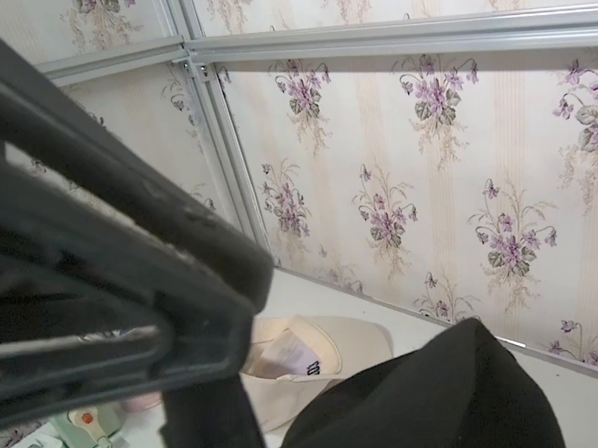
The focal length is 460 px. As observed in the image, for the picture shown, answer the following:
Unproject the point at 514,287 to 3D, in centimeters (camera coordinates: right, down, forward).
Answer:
(30.0, 8.1, 58.7)

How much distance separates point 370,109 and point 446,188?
0.496ft

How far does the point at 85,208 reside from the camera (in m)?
0.086

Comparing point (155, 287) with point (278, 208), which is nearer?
point (155, 287)

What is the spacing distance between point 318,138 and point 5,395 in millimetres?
688

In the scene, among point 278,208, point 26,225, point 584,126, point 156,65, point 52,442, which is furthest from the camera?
point 278,208

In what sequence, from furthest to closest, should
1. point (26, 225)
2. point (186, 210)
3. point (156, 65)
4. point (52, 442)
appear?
1. point (156, 65)
2. point (52, 442)
3. point (186, 210)
4. point (26, 225)

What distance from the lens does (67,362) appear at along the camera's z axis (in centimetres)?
9.7

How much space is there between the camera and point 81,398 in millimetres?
96

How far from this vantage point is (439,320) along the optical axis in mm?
704

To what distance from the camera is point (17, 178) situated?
0.271 ft

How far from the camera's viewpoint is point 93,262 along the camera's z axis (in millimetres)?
85

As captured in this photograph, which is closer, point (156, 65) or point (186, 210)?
point (186, 210)

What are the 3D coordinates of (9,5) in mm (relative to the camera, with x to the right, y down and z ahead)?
(-344, -251, 714)

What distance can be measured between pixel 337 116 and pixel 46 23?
1.291 ft

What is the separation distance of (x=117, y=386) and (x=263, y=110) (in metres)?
0.755

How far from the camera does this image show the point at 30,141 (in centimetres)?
10.9

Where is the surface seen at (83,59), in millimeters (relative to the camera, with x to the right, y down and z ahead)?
(-277, -206, 747)

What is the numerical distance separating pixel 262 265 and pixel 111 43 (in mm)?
764

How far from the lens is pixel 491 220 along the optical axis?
0.579 m

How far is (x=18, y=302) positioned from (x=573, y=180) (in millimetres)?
526

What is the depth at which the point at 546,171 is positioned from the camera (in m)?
0.501

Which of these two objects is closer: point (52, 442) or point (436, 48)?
point (436, 48)
